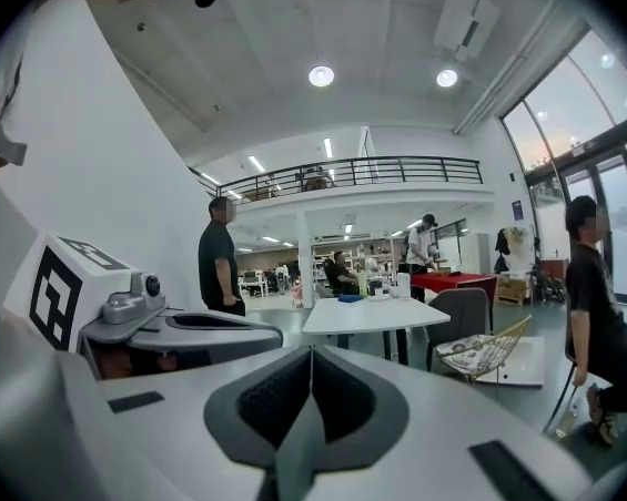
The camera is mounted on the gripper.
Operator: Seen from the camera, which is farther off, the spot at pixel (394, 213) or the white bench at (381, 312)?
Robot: The spot at pixel (394, 213) is further away.
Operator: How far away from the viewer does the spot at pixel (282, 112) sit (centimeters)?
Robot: That's 389.9 cm.
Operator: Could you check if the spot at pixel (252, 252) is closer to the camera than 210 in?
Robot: nope
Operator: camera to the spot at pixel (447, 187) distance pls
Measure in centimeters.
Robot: The camera is 328.3 cm from the spot at pixel (447, 187).
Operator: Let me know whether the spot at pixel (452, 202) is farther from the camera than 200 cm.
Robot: yep
